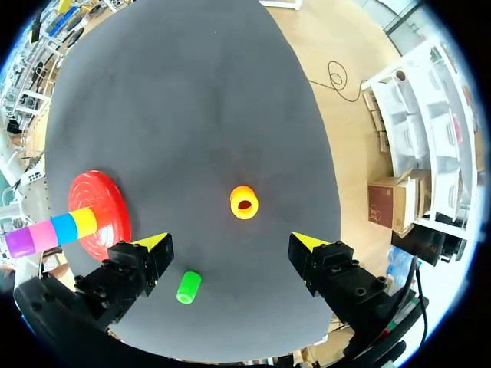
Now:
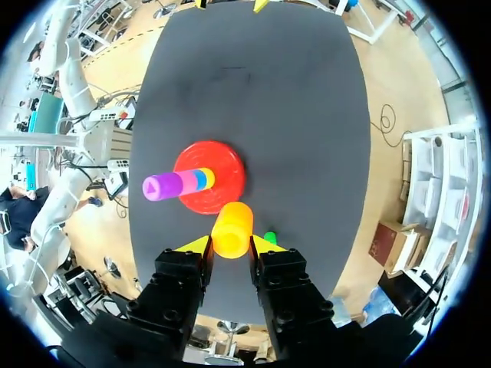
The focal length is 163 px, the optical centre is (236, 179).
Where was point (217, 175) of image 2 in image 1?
[97, 214]
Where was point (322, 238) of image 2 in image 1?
[276, 260]
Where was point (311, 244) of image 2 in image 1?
[261, 273]
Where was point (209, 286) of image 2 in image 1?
[171, 334]
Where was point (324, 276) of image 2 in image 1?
[306, 301]
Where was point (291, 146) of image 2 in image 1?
[166, 139]
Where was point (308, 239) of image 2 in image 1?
[252, 269]
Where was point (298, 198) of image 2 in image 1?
[203, 215]
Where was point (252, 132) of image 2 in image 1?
[118, 143]
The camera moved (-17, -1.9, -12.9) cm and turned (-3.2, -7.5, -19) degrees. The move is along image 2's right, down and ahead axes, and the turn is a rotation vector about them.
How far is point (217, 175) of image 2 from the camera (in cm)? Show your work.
Match in image 1: (97, 214)
Lens distortion: too large to triangulate
Depth ≈ 35.3 cm
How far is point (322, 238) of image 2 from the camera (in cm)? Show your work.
Match in image 1: (276, 260)
Lens distortion: too large to triangulate
Depth ≈ 34.9 cm
